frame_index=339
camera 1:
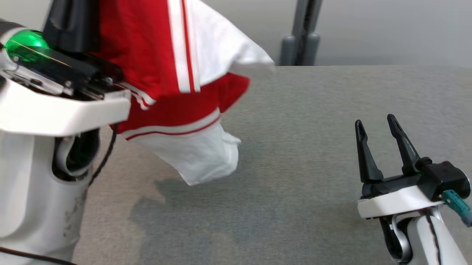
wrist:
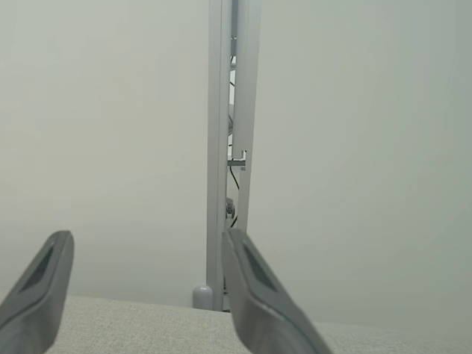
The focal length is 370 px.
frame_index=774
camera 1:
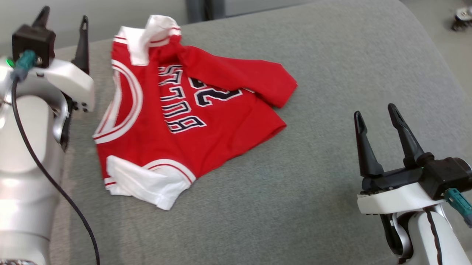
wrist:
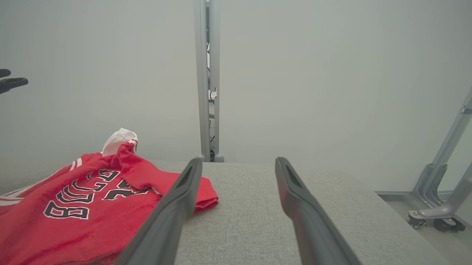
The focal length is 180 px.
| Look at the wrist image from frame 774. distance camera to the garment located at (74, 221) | 0.234 m |
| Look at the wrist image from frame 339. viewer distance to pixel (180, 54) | 0.603 m |
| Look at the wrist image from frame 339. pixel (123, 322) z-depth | 0.373 m |
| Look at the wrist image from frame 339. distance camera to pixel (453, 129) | 0.635 m |
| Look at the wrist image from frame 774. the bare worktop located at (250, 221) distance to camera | 0.260 m |
